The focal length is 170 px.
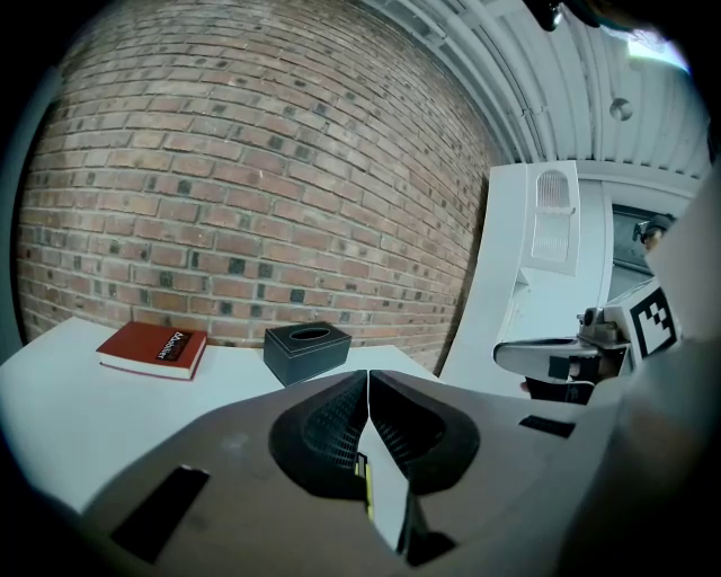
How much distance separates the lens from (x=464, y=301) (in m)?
1.049

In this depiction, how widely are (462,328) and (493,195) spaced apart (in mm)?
849

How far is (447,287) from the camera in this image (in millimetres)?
894

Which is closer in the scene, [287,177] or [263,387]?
[263,387]

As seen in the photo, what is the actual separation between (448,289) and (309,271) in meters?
0.766

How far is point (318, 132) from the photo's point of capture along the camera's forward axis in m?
0.386

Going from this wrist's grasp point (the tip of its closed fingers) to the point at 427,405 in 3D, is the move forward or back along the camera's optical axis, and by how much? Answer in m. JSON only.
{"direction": "back", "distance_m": 0.052}

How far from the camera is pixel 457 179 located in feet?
2.481

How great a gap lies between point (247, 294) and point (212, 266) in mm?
117

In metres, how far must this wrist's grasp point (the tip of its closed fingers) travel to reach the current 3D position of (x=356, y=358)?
0.462

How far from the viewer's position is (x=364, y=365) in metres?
0.502

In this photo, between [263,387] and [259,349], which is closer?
[263,387]

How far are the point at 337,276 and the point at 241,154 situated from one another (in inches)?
17.25

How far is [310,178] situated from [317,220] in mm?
121

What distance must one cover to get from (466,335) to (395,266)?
0.640 meters

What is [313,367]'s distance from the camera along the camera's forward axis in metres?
0.378

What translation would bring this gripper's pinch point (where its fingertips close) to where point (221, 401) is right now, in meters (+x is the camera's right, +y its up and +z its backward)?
(-0.273, -0.159, -0.117)

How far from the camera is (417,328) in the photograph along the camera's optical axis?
2.705 feet

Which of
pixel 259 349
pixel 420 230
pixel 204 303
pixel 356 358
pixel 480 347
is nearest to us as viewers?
pixel 204 303

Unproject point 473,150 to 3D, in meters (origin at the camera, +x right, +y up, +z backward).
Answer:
(0.707, 0.884, -0.796)

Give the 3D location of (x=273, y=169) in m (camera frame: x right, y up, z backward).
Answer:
(-0.235, 0.311, -0.362)

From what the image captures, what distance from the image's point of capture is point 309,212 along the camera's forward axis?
0.443 meters

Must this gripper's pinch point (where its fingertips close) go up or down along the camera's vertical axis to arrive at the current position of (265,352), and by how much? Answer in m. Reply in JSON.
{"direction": "down", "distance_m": 0.107}

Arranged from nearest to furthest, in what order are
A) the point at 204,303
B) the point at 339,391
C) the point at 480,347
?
1. the point at 339,391
2. the point at 204,303
3. the point at 480,347

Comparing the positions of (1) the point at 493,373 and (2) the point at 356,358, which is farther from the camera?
(1) the point at 493,373

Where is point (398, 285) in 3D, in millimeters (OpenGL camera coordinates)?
(143, 10, -685)

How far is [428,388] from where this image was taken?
71 mm
